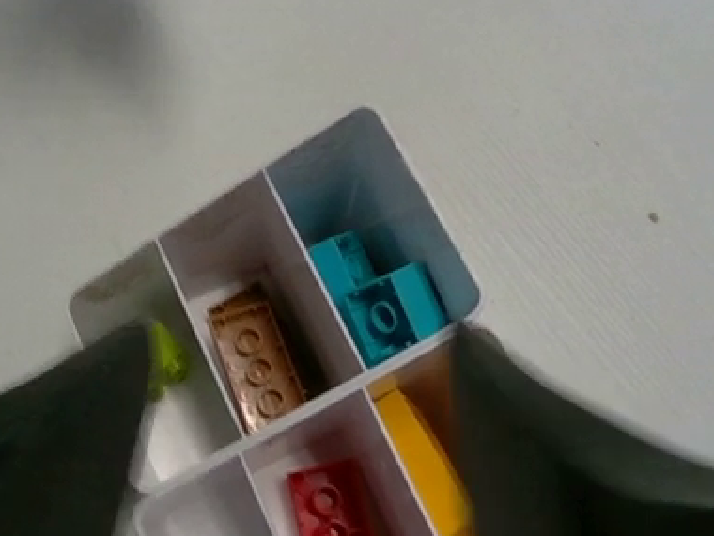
<question>Could you figure out which of the point at (277, 121) and the point at (12, 410) is farther away?</question>
<answer>point at (277, 121)</answer>
<question>Find the depth of the point at (515, 422). (Unit: meters) Number only.</question>
<answer>0.097</answer>
<question>I'd like to know the distance between the point at (12, 410) and the point at (515, 422). (Unit: meters) Number only.</question>
<answer>0.066</answer>
<question>Check which of the point at (2, 173) and the point at (162, 360) is farther from the camera.</question>
<answer>point at (2, 173)</answer>
<question>Range to the point at (183, 367)? (Unit: meters) Number only.</question>
<answer>0.360</answer>
<question>Let me check the distance from the point at (277, 121) to the point at (183, 367). (Unit: meters) Number only.</question>
<answer>0.161</answer>
